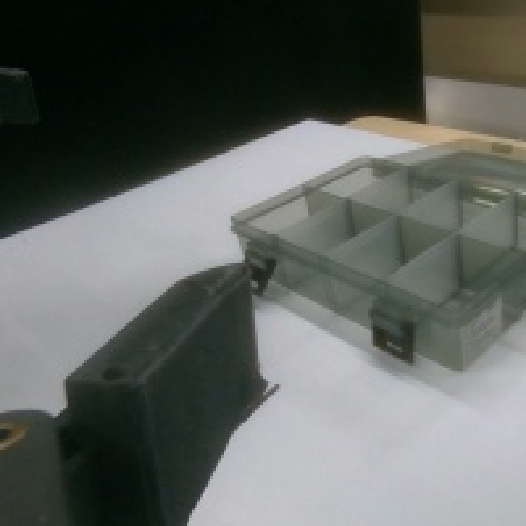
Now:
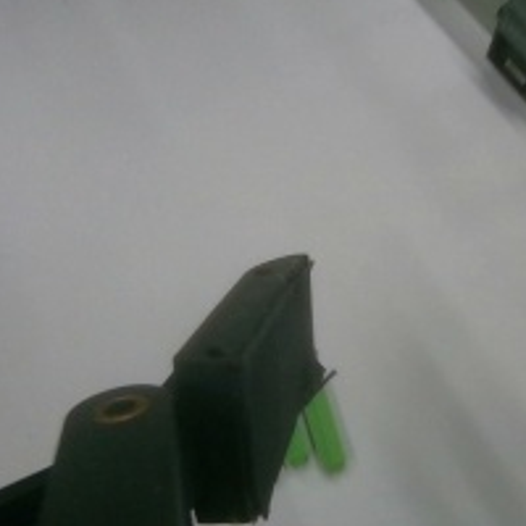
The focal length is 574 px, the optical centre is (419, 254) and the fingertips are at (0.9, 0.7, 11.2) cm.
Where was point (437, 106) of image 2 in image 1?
[349, 386]
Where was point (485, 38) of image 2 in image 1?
[368, 333]
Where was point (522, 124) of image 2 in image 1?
[410, 378]
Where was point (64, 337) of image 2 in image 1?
out of view
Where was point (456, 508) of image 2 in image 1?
out of view
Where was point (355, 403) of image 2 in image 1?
out of view
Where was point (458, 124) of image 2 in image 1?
[367, 393]
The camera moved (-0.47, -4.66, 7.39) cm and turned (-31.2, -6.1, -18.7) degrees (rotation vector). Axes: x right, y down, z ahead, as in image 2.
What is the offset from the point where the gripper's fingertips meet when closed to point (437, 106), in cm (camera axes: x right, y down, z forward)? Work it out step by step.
Same point in image 1: (349, 386)
Lens distortion: small
With the camera's turn undone = (349, 386) rotated by (31.2, 6.1, 18.7) degrees = (423, 50)
Disparity in y = 50 − 106 = -56 px
Pixels from centre = 50 − 254 = -204 px
Depth = (focal length × move down − pixels from centre × move ahead) ÷ disparity = (574 × (-4.66) − (-204) × 7.39) ÷ (-56) = (-2674.84 − (-1507.56)) ÷ (-56) = -1167.28 ÷ (-56) = 20.8 cm
Right of the camera = (x − centre x) × depth ÷ focal length = (437 − 419) × 20.8 ÷ 574 = 0.7 cm
Down from the camera = (y − centre y) × depth ÷ focal length = (106 − 254) × 20.8 ÷ 574 = -5.4 cm
From the fingertips = (right, down, depth) − fingertips = (0.7, -5.4, 20.8) − (0.9, 0.7, 11.2) = (-0.2, -6.1, 9.6) cm
Between the fingers? no
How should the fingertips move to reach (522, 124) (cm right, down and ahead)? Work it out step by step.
Same point in image 1: (410, 378)
Lens distortion: small
With the camera's turn undone = (410, 378) rotated by (31.2, 6.1, 18.7) degrees = (485, 62)
Disparity in y = 62 − 124 = -62 px
Pixels from centre = 62 − 254 = -192 px
Depth = (focal length × move down − pixels from centre × move ahead) ÷ disparity = (574 × (-4.66) − (-192) × 7.39) ÷ (-62) = (-2674.84 − (-1418.88)) ÷ (-62) = -1255.96 ÷ (-62) = 20.3 cm
Right of the camera = (x − centre x) × depth ÷ focal length = (522 − 419) × 20.3 ÷ 574 = 3.6 cm
Down from the camera = (y − centre y) × depth ÷ focal length = (124 − 254) × 20.3 ÷ 574 = -4.6 cm
From the fingertips = (right, down, depth) − fingertips = (3.6, -4.6, 20.3) − (0.9, 0.7, 11.2) = (2.7, -5.3, 9.1) cm
Between the fingers? no
